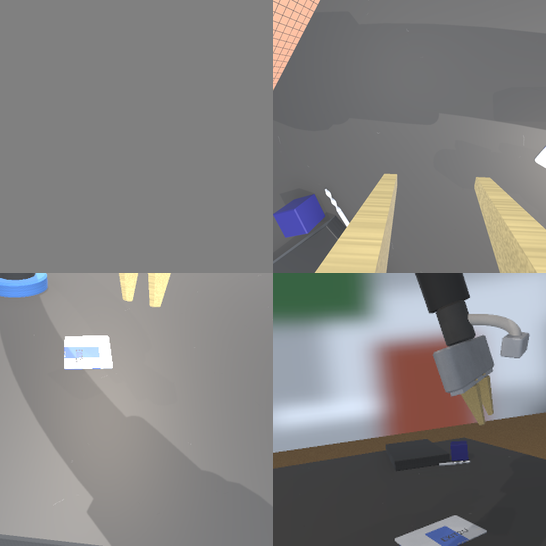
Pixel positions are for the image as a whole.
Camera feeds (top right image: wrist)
The z-distance from the camera to pixel (533, 130) is one hundred seventy-one millimetres.
From the viewpoint of this photo, the block at (299, 216) is two hundred twenty-one millimetres away.
The z-distance from the camera to pixel (433, 22) is one hundred sixty-eight millimetres.
Pixel (303, 252) has a depth from the camera of two hundred fifty-four millimetres.
Pixel (465, 174) is at a depth of one hundred ninety-six millimetres.
Along the camera's viewing axis, pixel (349, 144) is two hundred nineteen millimetres out.
The range offset of pixel (323, 179) beyond pixel (363, 34) is fifty-six millimetres.
In the real scene, the block at (299, 216) and pixel (323, 179) are separated by forty-eight millimetres, point to point.
